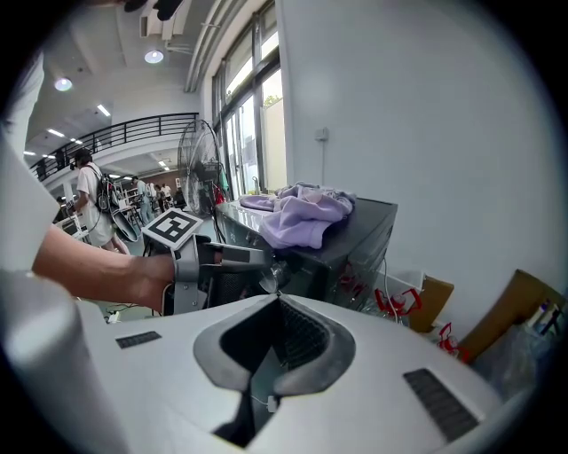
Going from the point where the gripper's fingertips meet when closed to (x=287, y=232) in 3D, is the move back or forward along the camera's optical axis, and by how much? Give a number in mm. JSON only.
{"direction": "forward", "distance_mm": 71}

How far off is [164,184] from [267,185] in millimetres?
4731

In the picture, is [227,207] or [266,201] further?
[227,207]

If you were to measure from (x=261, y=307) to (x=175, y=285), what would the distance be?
114mm

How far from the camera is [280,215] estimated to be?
0.683 feet

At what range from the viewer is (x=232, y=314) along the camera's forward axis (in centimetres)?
7.4

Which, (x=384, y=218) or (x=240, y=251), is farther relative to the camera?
(x=384, y=218)

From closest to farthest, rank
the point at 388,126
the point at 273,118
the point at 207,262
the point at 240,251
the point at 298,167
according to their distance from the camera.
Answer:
the point at 207,262, the point at 240,251, the point at 388,126, the point at 298,167, the point at 273,118

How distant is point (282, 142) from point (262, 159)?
51.5cm

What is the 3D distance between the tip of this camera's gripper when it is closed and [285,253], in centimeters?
8.7

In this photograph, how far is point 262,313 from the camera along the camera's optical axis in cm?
8.3

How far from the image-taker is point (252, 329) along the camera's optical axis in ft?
0.24

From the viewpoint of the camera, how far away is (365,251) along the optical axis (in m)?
0.21

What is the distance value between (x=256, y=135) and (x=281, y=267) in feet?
7.30

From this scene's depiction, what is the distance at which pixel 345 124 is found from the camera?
25.90 inches

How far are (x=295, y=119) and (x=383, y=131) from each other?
2.263 feet

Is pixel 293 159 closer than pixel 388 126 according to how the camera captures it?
No

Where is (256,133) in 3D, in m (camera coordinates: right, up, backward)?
(-0.407, 1.458, -1.780)

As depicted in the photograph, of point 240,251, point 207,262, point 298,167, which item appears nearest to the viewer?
point 207,262

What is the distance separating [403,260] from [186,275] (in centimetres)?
98.7

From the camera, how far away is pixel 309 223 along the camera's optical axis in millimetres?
187

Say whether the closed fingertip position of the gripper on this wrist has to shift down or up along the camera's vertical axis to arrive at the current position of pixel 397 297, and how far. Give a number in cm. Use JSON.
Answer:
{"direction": "down", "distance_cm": 23.2}

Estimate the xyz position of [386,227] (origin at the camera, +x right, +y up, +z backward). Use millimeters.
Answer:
(287, 3, -320)

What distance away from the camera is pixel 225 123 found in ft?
8.25

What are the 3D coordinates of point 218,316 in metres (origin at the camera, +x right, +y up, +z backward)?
(-0.040, -0.054, -0.070)

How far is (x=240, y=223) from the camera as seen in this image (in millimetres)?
301

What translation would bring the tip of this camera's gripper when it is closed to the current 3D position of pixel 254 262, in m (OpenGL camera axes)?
(-0.034, 0.006, -0.076)
